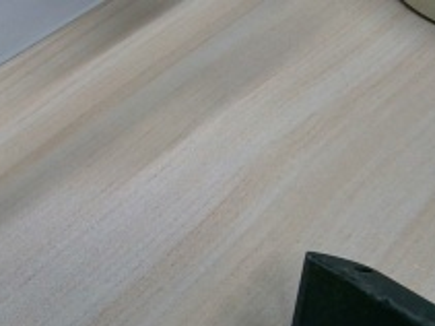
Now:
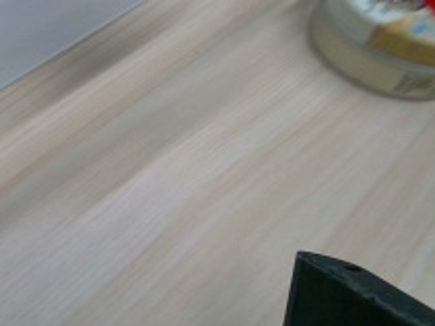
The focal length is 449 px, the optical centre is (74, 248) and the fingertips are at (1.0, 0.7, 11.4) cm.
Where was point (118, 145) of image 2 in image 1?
[173, 99]
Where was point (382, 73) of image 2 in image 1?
out of view
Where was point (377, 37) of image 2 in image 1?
out of view
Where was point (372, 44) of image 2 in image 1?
out of view
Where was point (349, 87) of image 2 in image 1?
out of view
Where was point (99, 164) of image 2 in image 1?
[153, 119]
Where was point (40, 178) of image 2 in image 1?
[85, 136]
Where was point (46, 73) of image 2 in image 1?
[89, 22]
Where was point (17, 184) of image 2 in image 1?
[59, 143]
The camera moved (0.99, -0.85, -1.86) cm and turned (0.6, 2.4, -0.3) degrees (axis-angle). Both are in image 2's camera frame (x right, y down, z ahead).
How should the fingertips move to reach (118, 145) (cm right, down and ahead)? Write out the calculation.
In image 1: (173, 99)
Lens distortion: small
Corrected for the turn = (173, 99) rotated by (-0.6, -2.4, 0.3) degrees = (154, 106)
Disparity in y = 106 - 145 = -39 px
Pixels from centre = 106 - 248 = -142 px
Depth = (focal length × move down - pixels from centre × move ahead) / disparity = (449 × (-0.85) - (-142) × (-1.86)) / (-39) = (-381.65 - 264.12) / (-39) = -645.77 / (-39) = 16.6 cm
Right of the camera = (x - centre x) × depth / focal length = (118 - 74) × 16.6 / 449 = 1.6 cm
Down from the camera = (y - centre y) × depth / focal length = (145 - 248) × 16.6 / 449 = -3.8 cm
Offset = (right, down, depth) - fingertips = (1.6, -3.8, 16.6) - (1.0, 0.7, 11.4) = (0.6, -4.5, 5.2) cm
Would closing now pinch that exact spot? no
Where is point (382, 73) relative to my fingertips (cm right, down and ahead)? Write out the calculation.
In image 1: out of view, so can't triangulate
Depth by eye ≈ 16.9 cm
Right of the camera ≈ 11.7 cm
Down from the camera ≈ -6.7 cm
Offset = (right, down, depth) - fingertips = (11.7, -6.7, 16.9) - (1.0, 0.7, 11.4) = (10.7, -7.4, 5.5) cm
Would closing now pinch that exact spot? no
